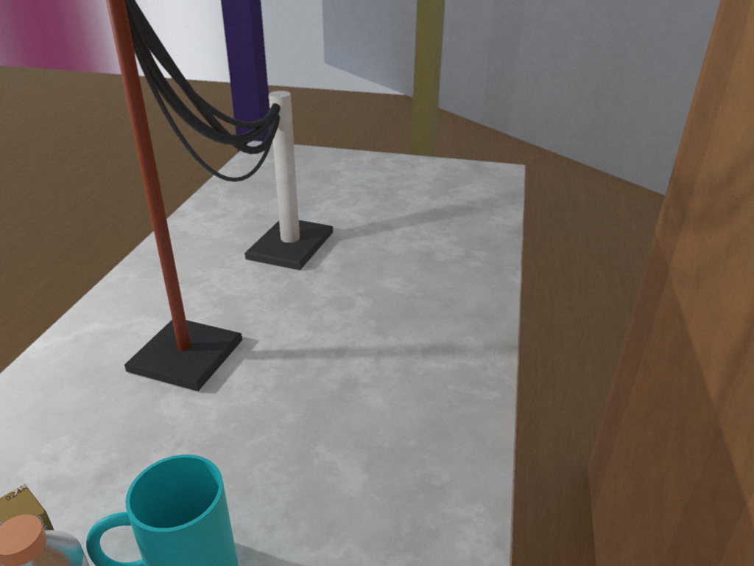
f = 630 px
| less depth (the mug seen at (x=171, y=505) vs the surface at (x=67, y=547)) | The surface at (x=67, y=547) |
| far object the surface at (x=654, y=147) vs the surface at (x=43, y=498) | The surface at (x=654, y=147) |
| the surface at (x=566, y=144) depth from viewpoint | 141 inches |
| direct distance the mug seen at (x=171, y=505)–the surface at (x=654, y=147) | 125 inches |
| the surface at (x=95, y=532) distance from viewpoint | 18 inches |
| farther from lens, the surface at (x=335, y=472) or the surface at (x=488, y=107) | The surface at (x=488, y=107) |
